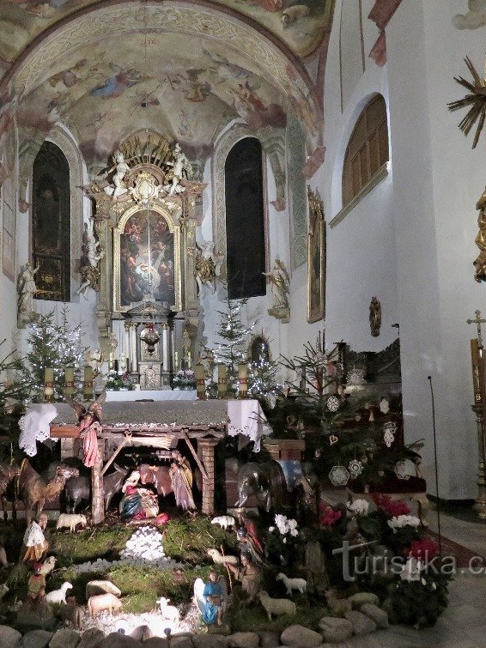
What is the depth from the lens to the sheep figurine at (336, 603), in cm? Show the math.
Opposite edges: (328, 589), (344, 614)
Physical span across the view ~ 17.5 cm
Apparent span = sqrt((344 - 328)**2 + (614 - 589)**2) = 30 px
Focal length ~ 660 px
Distance from the camera = focal length * physical span / apparent span = 660 * 17.5 / 30 = 385.0 cm
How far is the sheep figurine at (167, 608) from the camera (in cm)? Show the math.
Opposite edges: (157, 599), (179, 622)
Physical span across the view ~ 20.1 cm
Apparent span = sqrt((179 - 157)**2 + (622 - 599)**2) = 32 px
Distance from the camera = focal length * physical span / apparent span = 660 * 20.1 / 32 = 414.6 cm
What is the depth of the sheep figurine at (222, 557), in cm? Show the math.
Opposite edges: (206, 551), (238, 563)
Physical span across the view ~ 23.2 cm
Apparent span = sqrt((238 - 206)**2 + (563 - 551)**2) = 34 px
Distance from the camera = focal length * physical span / apparent span = 660 * 23.2 / 34 = 450.4 cm
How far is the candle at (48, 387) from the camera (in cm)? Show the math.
Opposite edges: (49, 367), (49, 402)
Physical span across the view ~ 34.5 cm
Apparent span = 402 - 367 = 35 px
Distance from the camera = focal length * physical span / apparent span = 660 * 34.5 / 35 = 650.6 cm
